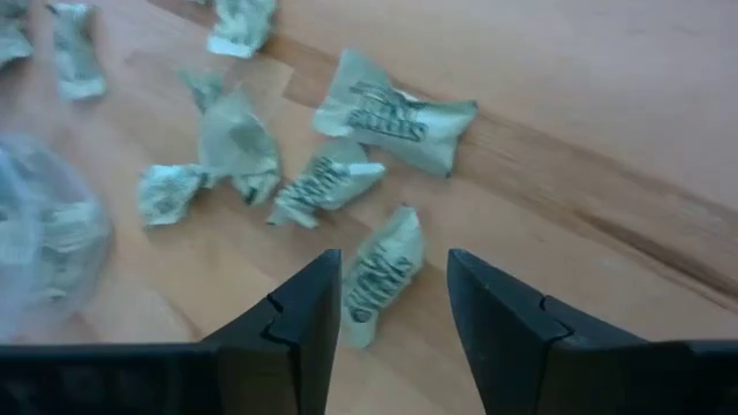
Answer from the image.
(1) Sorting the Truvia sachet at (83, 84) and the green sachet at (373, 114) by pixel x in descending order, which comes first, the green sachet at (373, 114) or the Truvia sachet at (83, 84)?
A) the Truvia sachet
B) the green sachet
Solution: B)
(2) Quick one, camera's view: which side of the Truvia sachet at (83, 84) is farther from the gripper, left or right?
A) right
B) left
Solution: B)
